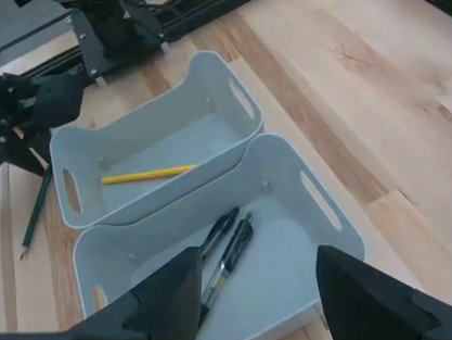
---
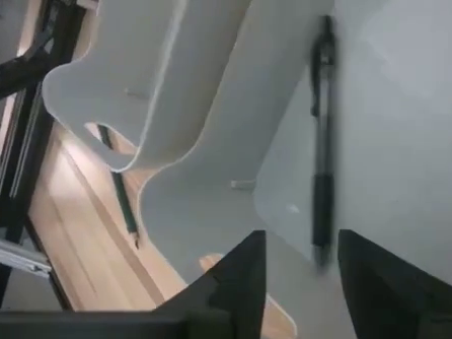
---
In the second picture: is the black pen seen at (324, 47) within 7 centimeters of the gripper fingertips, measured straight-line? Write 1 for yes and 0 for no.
0
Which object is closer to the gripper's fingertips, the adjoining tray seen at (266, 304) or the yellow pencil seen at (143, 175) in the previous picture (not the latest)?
the adjoining tray
